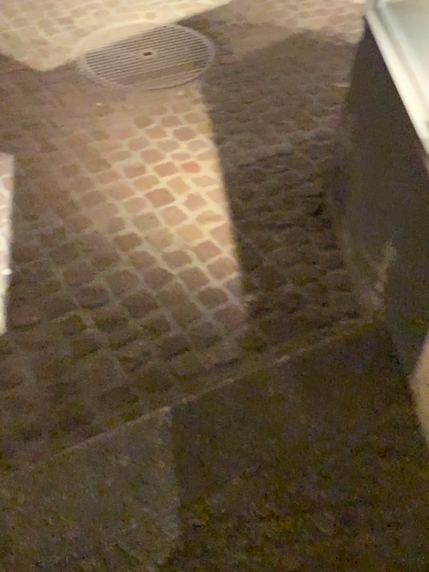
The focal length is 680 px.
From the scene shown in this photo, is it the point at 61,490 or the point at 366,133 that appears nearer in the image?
the point at 61,490

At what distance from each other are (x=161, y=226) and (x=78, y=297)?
0.44m

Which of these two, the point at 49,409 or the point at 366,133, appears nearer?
the point at 49,409

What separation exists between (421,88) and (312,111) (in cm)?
139

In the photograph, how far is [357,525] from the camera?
1.65 m

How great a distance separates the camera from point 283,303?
2.27 meters

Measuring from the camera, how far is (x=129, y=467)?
175cm

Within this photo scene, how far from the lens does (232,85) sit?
10.6 feet

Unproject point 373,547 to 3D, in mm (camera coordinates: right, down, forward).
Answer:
(363, 597, 1612)

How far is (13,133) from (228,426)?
1748 millimetres

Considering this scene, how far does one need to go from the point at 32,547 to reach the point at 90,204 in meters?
1.34

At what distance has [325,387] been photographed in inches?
74.9

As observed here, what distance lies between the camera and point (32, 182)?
2.69 m

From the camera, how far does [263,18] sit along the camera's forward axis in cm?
374

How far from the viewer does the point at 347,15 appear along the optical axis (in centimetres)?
376

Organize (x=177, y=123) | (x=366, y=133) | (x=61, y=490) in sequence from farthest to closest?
(x=177, y=123), (x=366, y=133), (x=61, y=490)

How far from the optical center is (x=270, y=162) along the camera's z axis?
280cm

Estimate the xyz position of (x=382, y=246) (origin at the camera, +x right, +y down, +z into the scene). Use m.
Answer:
(0.52, -0.12, 2.12)

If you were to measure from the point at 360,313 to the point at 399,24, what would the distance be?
0.90 m

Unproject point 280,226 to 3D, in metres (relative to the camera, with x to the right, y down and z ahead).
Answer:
(0.25, -0.22, 2.54)

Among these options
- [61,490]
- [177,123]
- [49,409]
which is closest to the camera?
[61,490]

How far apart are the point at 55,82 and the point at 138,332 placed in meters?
1.61
